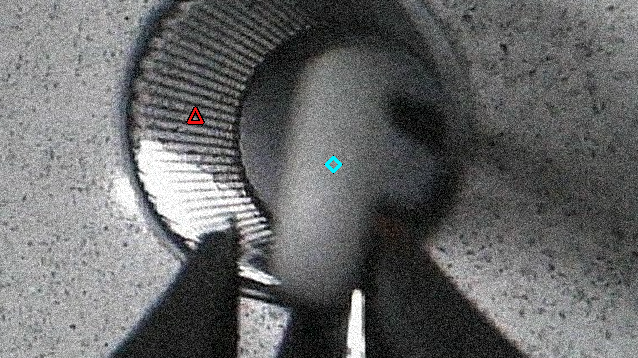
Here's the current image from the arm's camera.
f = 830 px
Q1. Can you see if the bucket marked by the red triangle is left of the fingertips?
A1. Yes

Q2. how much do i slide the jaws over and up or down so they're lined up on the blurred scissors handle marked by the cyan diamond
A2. 0.004m right and 0.016m up

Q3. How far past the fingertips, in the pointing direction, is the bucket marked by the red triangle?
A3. 0.141m

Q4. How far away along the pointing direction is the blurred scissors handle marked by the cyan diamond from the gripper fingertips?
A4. 0.007m

